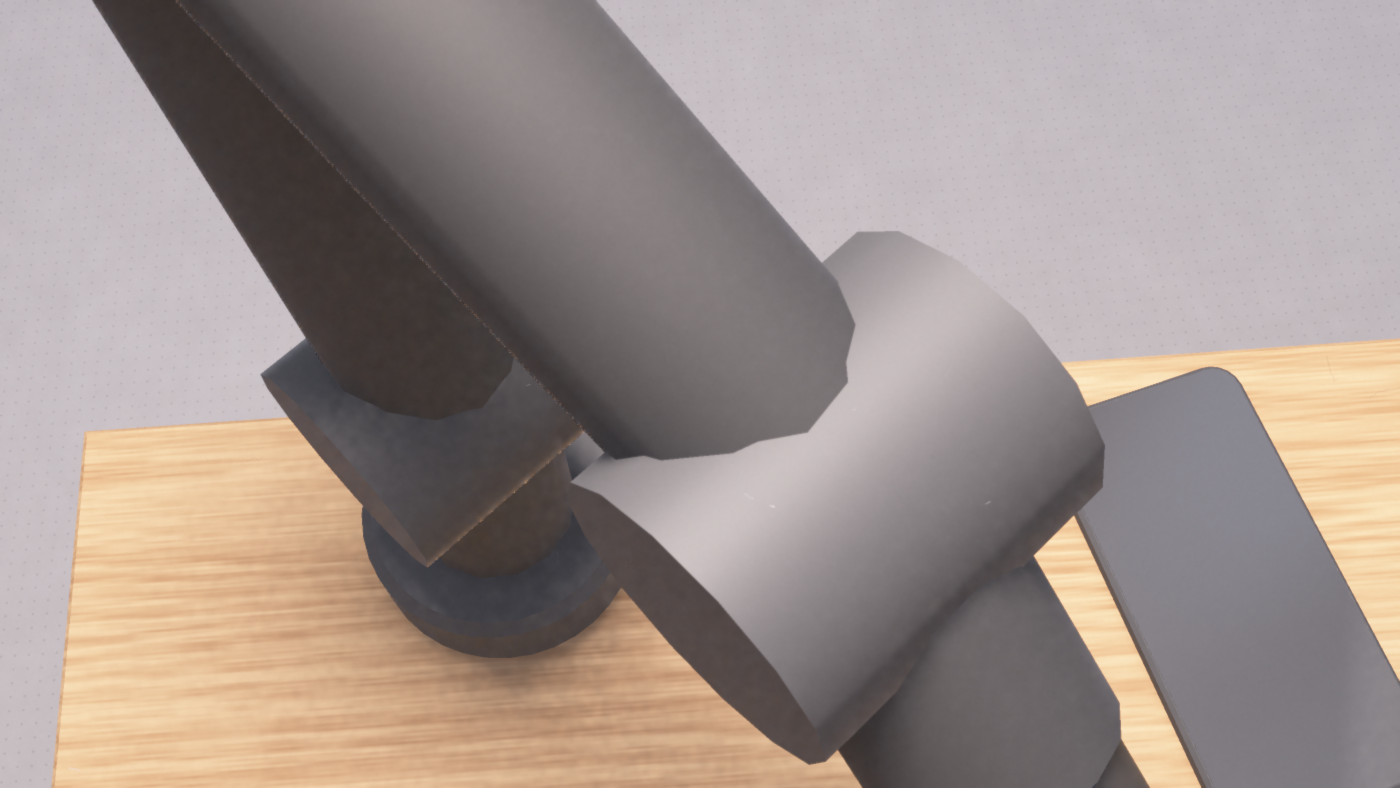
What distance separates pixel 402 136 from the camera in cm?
26.6

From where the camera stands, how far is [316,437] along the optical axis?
0.45 meters

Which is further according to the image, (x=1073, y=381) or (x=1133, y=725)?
(x=1133, y=725)

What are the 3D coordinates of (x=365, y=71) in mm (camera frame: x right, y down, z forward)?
(-54, -52, 261)

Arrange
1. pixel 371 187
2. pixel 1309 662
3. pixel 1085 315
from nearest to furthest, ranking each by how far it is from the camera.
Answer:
1. pixel 371 187
2. pixel 1309 662
3. pixel 1085 315

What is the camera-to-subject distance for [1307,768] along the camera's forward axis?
0.54m

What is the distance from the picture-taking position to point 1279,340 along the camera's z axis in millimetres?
1443

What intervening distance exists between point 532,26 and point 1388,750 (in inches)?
16.42

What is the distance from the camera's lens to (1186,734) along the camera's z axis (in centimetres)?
54.4

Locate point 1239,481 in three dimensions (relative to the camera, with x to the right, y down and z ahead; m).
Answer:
(0.194, 0.031, 0.580)

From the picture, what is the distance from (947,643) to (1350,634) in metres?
0.32

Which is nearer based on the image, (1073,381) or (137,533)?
(1073,381)

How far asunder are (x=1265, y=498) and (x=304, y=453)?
350 millimetres

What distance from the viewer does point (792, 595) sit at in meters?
0.28

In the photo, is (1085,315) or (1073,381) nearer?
(1073,381)

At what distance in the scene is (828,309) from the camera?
0.29 metres

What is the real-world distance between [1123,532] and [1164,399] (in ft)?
0.18

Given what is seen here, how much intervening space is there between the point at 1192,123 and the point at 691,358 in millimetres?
1367

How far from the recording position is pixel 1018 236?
4.892ft

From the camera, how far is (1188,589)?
56.4 cm

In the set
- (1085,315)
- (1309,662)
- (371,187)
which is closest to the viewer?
(371,187)

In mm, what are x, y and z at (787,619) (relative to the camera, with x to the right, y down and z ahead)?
(15, 38, 275)

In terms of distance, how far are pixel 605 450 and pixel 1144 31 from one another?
1.41 metres
